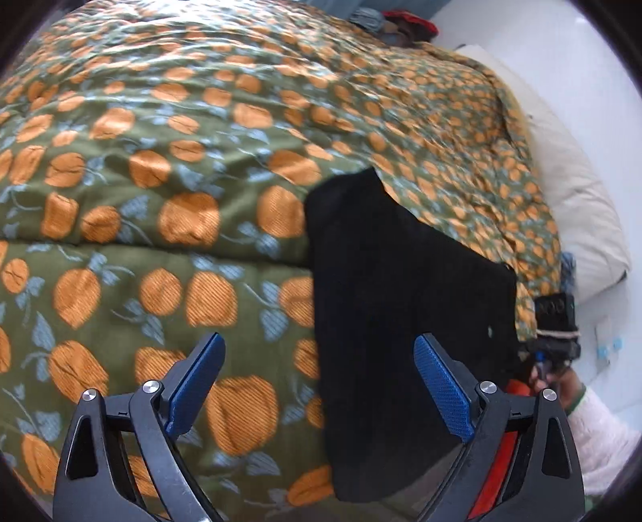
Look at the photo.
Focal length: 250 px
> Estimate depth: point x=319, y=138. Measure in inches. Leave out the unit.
11.8
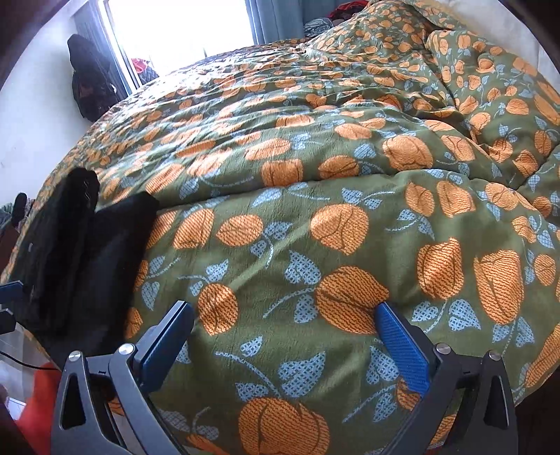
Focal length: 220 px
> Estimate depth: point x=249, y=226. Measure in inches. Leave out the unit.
5.3
